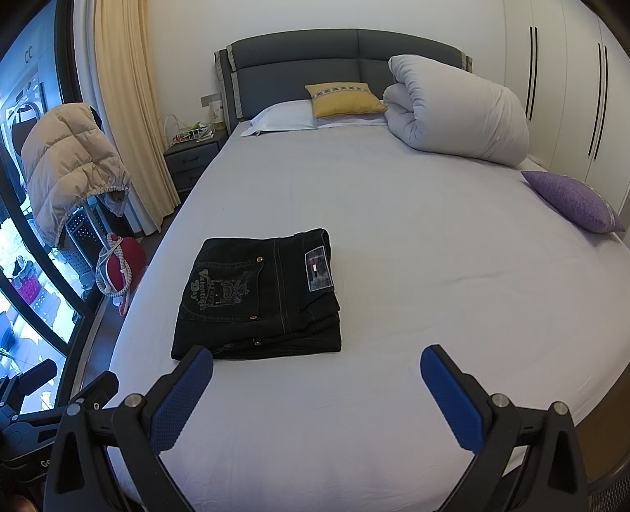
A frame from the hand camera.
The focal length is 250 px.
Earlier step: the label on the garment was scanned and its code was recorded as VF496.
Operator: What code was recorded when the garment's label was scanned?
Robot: The recorded code was VF496.
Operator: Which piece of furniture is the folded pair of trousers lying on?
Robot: The bed
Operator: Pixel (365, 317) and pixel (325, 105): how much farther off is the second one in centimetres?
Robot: 83.9 cm behind.
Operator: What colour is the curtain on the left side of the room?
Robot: Cream or beige
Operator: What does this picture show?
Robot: A bedroom with folded dark trousers on a large bed, along with cushions and a rolled-up duvet, and a gripper's jaws in the foreground.
